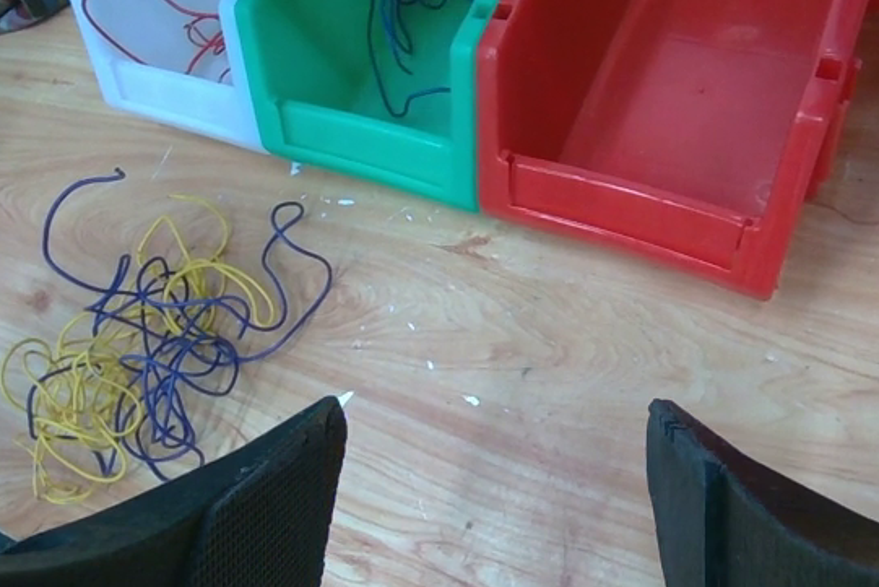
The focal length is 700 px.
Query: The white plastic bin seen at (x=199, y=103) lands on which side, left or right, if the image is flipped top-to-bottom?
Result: left
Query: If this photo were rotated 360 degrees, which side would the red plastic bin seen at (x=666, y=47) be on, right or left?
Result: right
